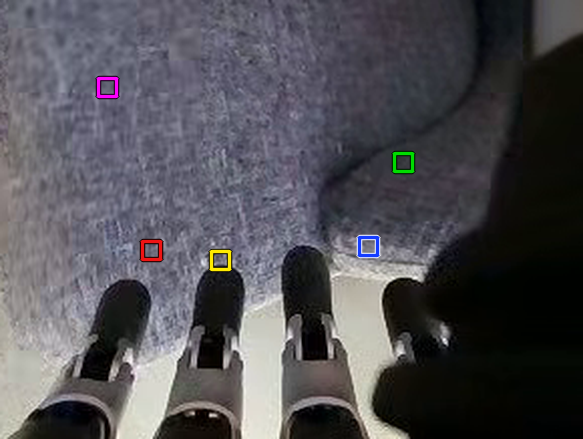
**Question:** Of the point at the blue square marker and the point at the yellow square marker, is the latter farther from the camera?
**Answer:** no

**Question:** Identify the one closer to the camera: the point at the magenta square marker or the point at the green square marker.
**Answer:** point at the magenta square marker

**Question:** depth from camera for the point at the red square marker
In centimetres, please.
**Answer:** 34.0

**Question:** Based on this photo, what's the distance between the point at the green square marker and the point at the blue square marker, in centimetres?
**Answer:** 6.5

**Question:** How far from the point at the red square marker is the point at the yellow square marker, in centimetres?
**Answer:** 4.7

